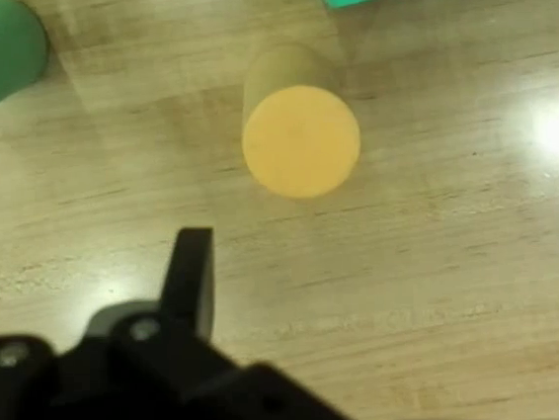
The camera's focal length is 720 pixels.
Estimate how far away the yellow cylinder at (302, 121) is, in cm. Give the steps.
Physical size ≈ 3.5 cm
Edges: (244, 121), (356, 121)
Apparent size = 356 - 244 = 112 px
Depth = focal length · physical size / apparent size = 720 · 3.5 / 112 = 22.5 cm
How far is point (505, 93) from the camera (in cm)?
30.3
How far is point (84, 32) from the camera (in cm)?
29.5
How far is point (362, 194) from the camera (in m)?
0.317
